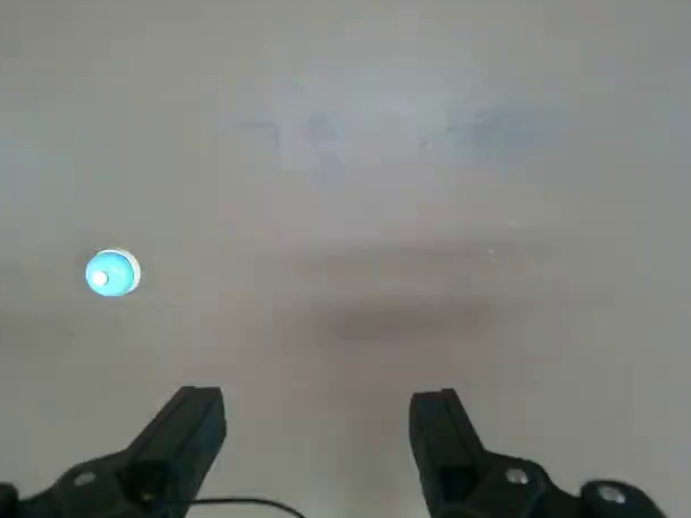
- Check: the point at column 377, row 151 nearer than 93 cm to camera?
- Yes.
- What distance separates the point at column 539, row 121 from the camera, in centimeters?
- The camera is 51.1 cm from the point at column 539, row 121.
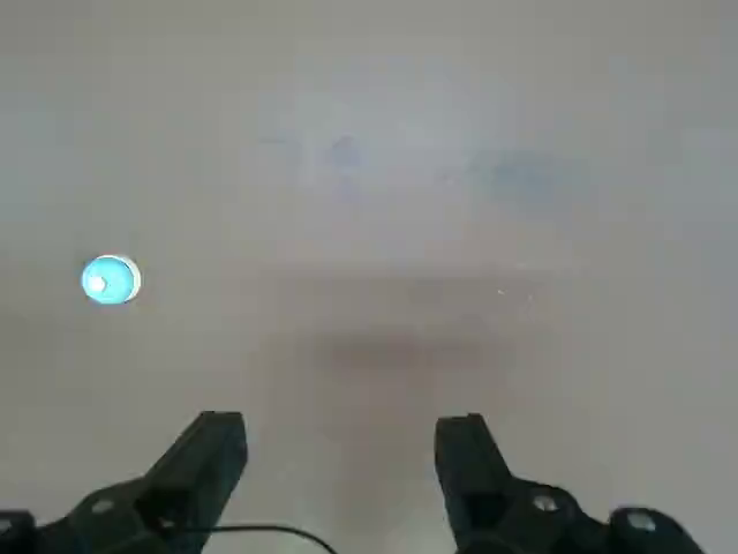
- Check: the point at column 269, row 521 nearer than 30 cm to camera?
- No.
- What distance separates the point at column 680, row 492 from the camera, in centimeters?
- The camera is 61.5 cm from the point at column 680, row 492.
